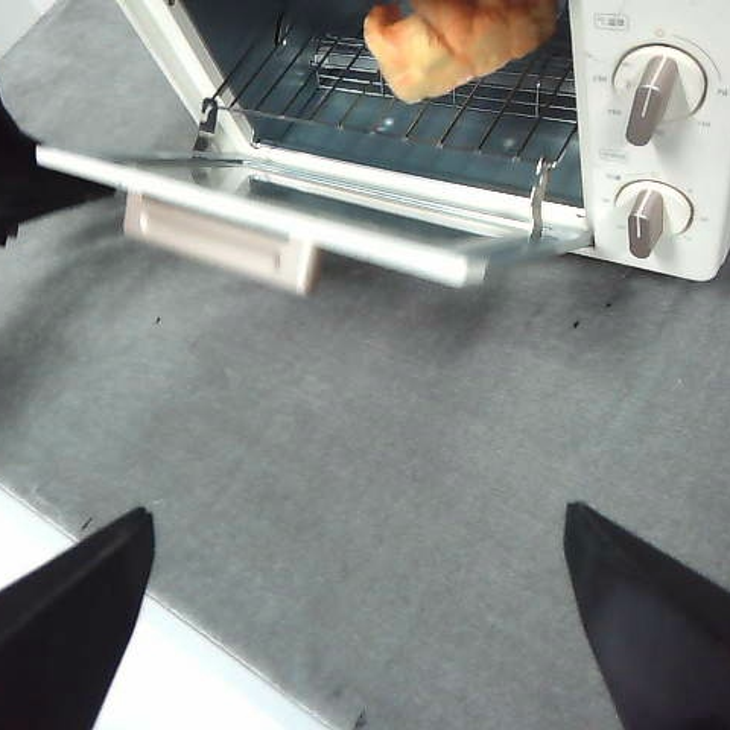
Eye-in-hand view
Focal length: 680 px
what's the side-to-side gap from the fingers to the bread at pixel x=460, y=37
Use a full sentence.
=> Centering the tool tip on the bread at pixel x=460, y=37 calls for a sideways translation of 0.05 meters right.
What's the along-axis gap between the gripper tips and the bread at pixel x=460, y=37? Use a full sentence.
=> In the gripper's forward direction, the gap from the tips to the bread at pixel x=460, y=37 measures 0.24 meters.
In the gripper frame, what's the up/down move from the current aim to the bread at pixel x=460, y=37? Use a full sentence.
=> In the end effector frame, the vertical misalignment between the approach axis and the bread at pixel x=460, y=37 is 0.10 meters up.
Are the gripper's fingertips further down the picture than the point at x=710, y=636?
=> No.
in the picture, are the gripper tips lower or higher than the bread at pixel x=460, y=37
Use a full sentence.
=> The gripper tips are lower in the picture.
